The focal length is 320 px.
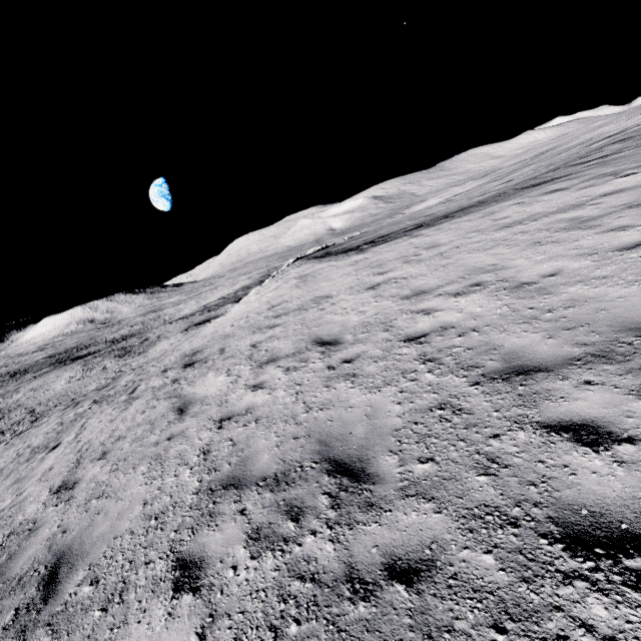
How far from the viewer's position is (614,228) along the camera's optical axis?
659cm

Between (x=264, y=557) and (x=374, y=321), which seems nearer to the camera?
(x=264, y=557)

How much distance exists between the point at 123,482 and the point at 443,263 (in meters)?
9.02

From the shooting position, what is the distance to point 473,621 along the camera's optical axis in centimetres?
204

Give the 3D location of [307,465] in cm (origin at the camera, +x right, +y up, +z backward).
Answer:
(-16, -185, -410)

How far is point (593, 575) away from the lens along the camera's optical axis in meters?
2.01

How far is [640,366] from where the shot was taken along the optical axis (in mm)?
3342

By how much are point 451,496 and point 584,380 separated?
202 centimetres

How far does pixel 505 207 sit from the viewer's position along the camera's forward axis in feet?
37.0

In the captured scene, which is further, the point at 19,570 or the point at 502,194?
the point at 502,194

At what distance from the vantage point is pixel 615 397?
123 inches

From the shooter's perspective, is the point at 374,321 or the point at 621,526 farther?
the point at 374,321

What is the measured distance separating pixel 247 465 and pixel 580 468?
12.7 ft

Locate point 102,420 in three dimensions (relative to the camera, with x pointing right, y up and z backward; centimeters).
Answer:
(-776, -355, -1142)

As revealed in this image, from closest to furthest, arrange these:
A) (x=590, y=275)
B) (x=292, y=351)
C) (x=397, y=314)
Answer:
(x=590, y=275)
(x=397, y=314)
(x=292, y=351)

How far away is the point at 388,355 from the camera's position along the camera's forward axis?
5.95 meters

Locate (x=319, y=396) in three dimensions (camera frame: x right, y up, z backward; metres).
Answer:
(-0.01, -1.34, -5.66)

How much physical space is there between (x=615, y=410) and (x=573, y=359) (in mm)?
951

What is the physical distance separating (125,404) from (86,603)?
9.74m

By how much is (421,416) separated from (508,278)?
4188mm

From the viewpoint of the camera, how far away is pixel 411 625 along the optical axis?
7.05ft

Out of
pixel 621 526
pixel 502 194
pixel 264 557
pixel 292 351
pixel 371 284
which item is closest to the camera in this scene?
pixel 621 526

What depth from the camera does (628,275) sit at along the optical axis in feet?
16.2
